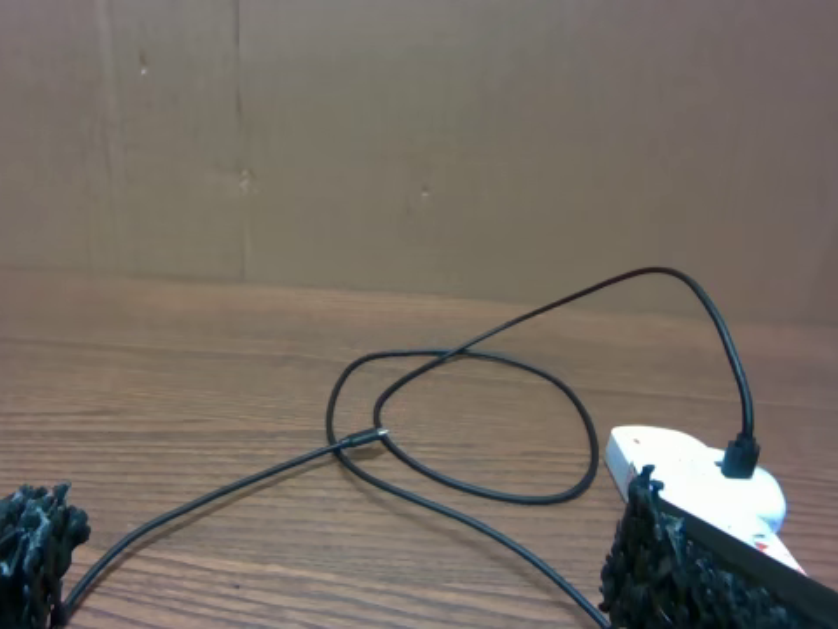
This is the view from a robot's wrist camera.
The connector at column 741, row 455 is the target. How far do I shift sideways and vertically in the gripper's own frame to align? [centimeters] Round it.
right: 20 and down: 11
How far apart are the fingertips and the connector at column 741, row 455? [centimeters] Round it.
28
